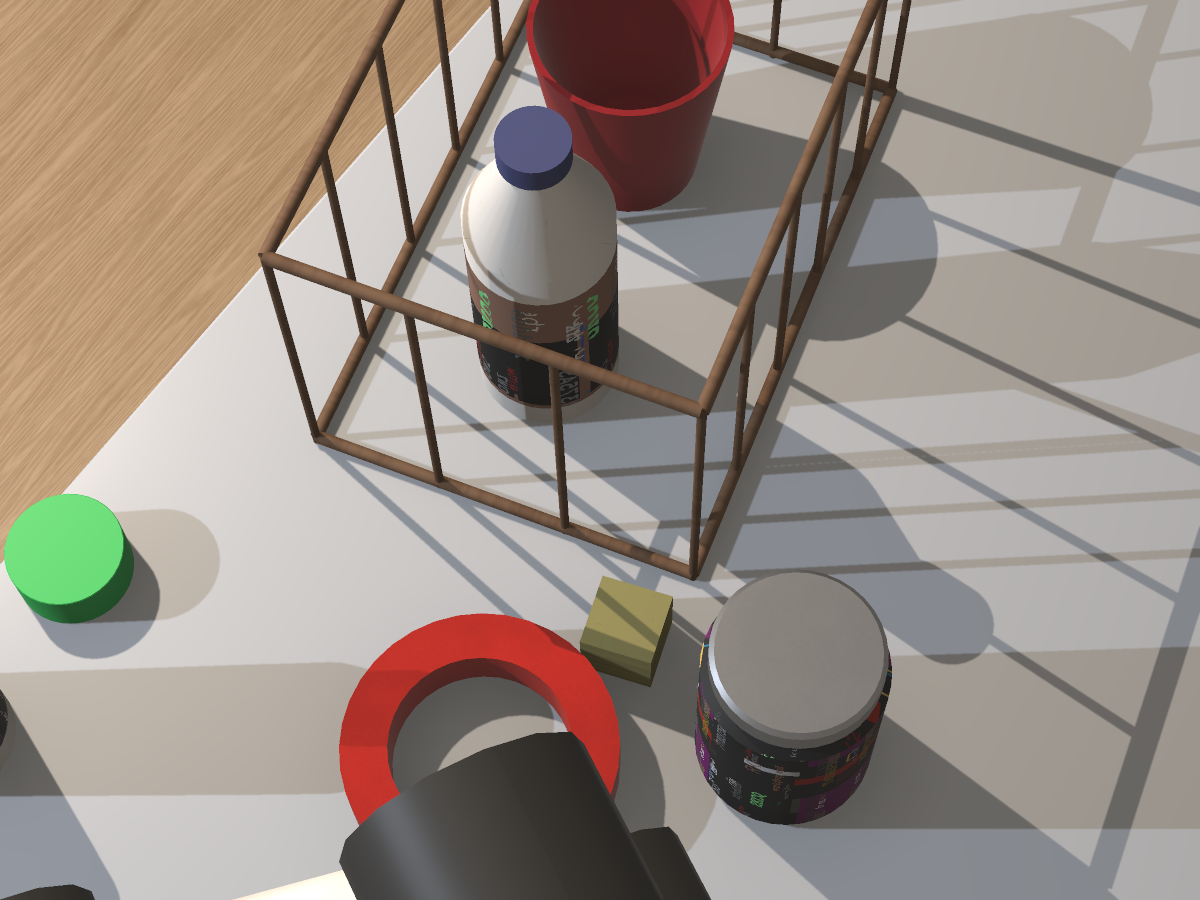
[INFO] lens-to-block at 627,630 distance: 101 cm
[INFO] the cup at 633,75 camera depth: 114 cm
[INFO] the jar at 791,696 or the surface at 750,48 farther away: the surface at 750,48
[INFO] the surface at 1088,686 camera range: 103 cm
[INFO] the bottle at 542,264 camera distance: 96 cm
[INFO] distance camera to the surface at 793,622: 92 cm
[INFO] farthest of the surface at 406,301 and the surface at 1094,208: the surface at 1094,208
